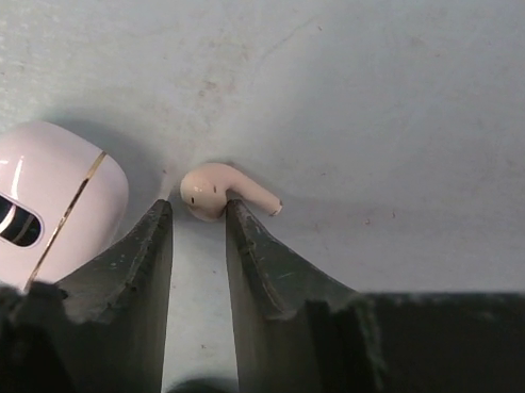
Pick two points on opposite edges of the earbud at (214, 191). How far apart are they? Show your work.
Real span ≈ 2.6 cm
Endpoints: (181, 194), (263, 187)
Span in the image = sqrt((263 - 181)^2 + (194 - 187)^2) = 82 px
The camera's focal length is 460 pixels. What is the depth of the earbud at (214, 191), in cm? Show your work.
Depth = focal length * real span / span in the image = 460 * 2.6 / 82 = 14.6 cm
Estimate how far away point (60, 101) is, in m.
0.142
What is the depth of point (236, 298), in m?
0.121
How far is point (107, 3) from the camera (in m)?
0.131
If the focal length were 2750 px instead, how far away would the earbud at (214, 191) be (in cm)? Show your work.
Depth = focal length * real span / span in the image = 2750 * 2.6 / 82 = 87.2 cm
